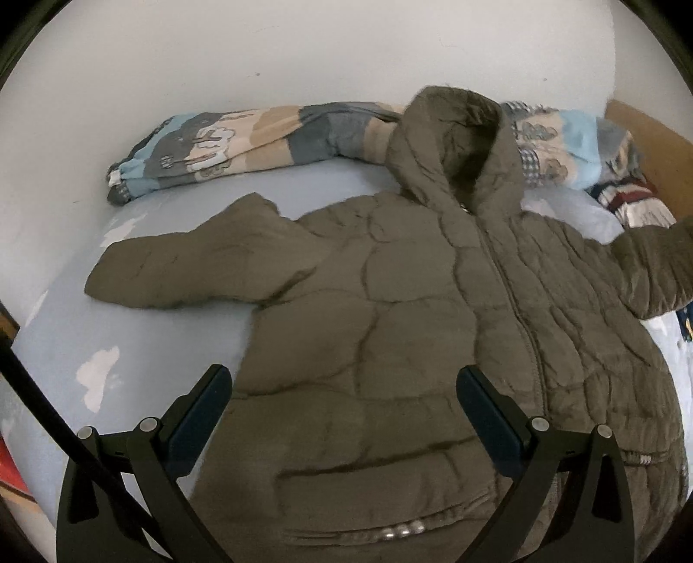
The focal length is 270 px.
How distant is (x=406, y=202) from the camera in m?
0.385

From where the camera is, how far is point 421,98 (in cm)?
36.5

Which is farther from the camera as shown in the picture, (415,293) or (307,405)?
(415,293)

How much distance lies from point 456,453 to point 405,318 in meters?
0.123

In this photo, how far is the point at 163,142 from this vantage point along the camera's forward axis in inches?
22.04

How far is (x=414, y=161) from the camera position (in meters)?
0.384

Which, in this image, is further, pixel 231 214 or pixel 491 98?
pixel 491 98

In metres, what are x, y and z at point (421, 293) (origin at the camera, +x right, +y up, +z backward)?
(0.075, -0.004, -0.254)

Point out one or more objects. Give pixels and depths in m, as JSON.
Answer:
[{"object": "pale blue bed sheet", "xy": [130, 329], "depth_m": 0.271}, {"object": "rolled patterned blanket", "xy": [225, 143], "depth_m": 0.557}, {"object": "jacket", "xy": [432, 303], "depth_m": 0.242}]

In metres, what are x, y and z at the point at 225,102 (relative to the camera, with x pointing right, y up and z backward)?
(-0.506, 0.790, -0.845)

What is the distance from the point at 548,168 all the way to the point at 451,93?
30.8 cm

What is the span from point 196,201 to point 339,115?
14.95 inches

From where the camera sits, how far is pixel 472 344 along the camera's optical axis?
20.7 cm

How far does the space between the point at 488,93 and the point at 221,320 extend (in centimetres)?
115.3

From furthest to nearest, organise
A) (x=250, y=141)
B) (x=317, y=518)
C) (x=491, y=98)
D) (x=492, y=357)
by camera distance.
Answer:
(x=491, y=98) → (x=250, y=141) → (x=492, y=357) → (x=317, y=518)

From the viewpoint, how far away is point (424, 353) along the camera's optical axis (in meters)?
0.202

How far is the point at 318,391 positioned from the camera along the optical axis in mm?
185

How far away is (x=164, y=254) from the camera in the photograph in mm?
334
